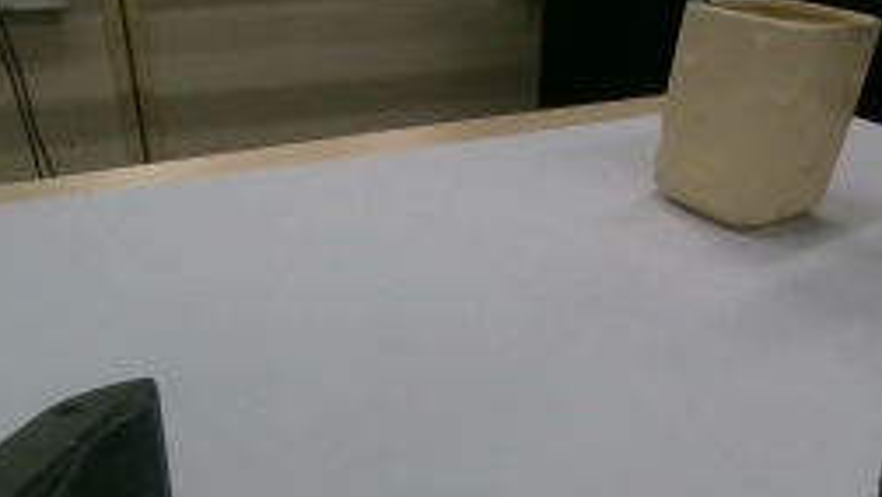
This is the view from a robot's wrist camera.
Question: Estimate the distance between the camera and the cup. Round it. Tell me briefly.
Answer: It's 37 cm away.

Question: How far should the jaws open to grab the cup? Round it. Tell me briefly.
Answer: Something like 9 cm.

